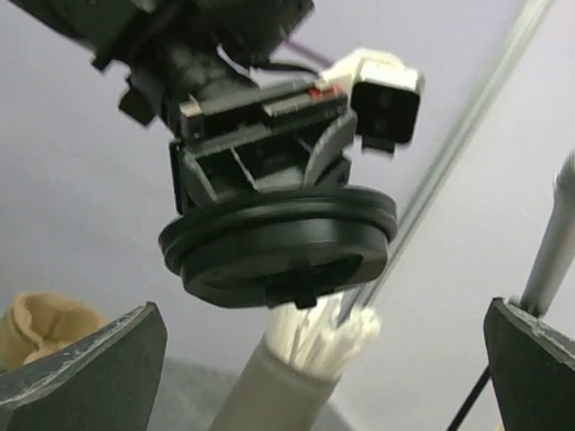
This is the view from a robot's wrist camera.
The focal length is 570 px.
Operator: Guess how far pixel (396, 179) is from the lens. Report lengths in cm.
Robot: Depth: 101.5cm.
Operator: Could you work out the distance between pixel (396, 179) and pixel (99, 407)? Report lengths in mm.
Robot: roughly 941mm
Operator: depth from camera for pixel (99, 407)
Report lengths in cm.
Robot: Roughly 10.8cm.
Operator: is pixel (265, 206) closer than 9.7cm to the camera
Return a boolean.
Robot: false
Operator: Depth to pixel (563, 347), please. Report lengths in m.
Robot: Roughly 0.104m from the viewpoint.
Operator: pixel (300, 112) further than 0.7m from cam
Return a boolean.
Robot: false
